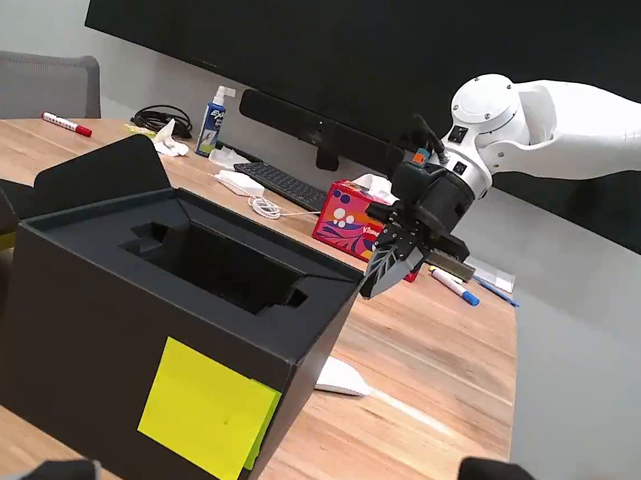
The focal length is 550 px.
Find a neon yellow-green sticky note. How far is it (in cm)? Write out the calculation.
Pixel: (208, 418)
Endpoints: (151, 386), (260, 442)
Span in pixels = √((260 - 151)² + (442 - 386)²) = 123 px
True span ≈ 8.1 cm
Depth = focal length · true span / span in pixels = 550 · 8.1 / 123 = 36.2 cm
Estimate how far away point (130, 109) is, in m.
1.72
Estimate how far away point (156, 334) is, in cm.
34.3
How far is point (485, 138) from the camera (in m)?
0.61
